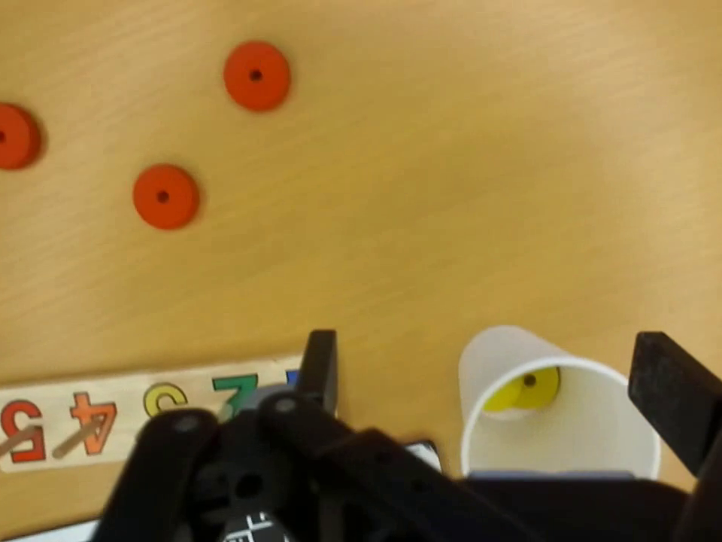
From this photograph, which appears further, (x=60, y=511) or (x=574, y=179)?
(x=60, y=511)

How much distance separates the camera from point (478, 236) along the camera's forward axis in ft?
1.09

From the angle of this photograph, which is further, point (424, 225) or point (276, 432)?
point (424, 225)

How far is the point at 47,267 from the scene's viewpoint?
13.59 inches

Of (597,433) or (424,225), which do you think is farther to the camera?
(424,225)

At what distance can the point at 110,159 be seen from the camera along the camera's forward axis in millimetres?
333

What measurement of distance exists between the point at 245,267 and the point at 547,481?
0.27 meters

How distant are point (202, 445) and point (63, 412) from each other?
295 mm

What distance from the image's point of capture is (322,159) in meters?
0.33

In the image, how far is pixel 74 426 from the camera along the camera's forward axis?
348mm

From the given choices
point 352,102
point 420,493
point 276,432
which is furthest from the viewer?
point 352,102

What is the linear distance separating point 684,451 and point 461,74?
9.68 inches

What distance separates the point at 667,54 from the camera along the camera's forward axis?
0.31m

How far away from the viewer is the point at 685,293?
0.33m

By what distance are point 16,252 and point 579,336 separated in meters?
0.35

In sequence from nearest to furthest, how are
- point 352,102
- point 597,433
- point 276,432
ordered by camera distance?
point 276,432, point 597,433, point 352,102

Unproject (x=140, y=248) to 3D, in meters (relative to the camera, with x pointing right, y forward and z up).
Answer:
(-0.134, 0.341, 0.014)

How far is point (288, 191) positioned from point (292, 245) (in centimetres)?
3.2

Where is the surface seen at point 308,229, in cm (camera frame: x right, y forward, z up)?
(-3.1, 33.6, 2.5)

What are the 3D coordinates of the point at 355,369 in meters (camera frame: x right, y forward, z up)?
(-0.003, 0.348, -0.062)

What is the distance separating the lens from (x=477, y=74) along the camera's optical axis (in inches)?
12.51

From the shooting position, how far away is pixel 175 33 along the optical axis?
0.32 metres

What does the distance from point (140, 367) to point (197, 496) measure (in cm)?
28.2
